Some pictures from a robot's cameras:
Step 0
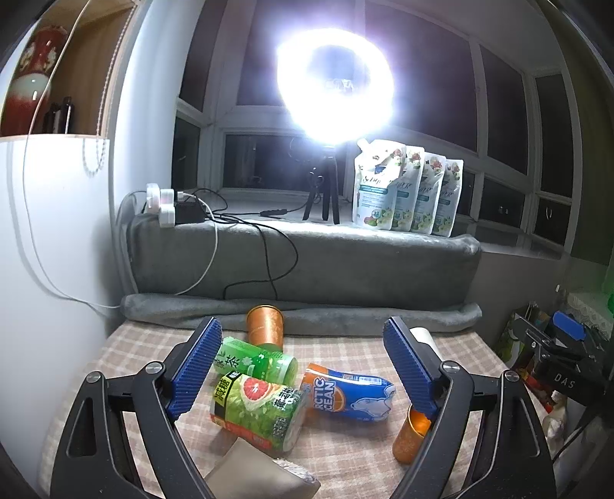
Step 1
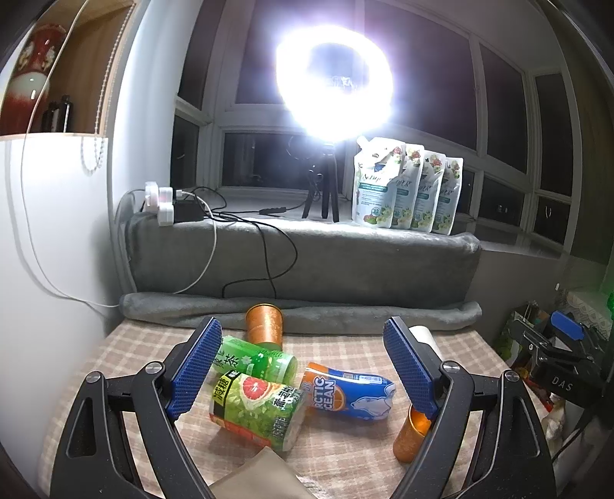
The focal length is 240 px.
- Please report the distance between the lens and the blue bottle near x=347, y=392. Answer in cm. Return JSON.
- {"answer_cm": 26.4}
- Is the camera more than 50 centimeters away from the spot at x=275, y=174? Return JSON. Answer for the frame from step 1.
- {"answer": true}
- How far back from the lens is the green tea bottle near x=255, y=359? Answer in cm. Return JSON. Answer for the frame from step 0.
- {"answer_cm": 30.9}
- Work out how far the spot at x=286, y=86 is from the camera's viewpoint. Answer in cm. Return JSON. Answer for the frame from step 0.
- {"answer_cm": 42.3}
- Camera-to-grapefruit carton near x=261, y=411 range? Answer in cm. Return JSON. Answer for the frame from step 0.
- {"answer_cm": 20.9}
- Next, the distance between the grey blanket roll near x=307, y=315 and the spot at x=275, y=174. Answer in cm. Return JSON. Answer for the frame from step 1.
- {"answer_cm": 94.1}
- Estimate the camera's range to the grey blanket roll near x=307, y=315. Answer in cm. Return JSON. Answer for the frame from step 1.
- {"answer_cm": 45.5}
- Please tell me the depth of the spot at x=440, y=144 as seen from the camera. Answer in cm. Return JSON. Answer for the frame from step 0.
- {"answer_cm": 112.5}
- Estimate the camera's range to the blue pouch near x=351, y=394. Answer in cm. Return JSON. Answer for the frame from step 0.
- {"answer_cm": 26.3}
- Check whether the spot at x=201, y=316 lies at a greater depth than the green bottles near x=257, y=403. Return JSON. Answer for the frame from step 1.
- {"answer": true}
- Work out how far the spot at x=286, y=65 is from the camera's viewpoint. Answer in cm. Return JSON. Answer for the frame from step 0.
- {"answer_cm": 39.8}
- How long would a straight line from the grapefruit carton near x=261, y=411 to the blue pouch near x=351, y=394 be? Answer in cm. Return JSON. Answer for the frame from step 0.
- {"answer_cm": 12.1}
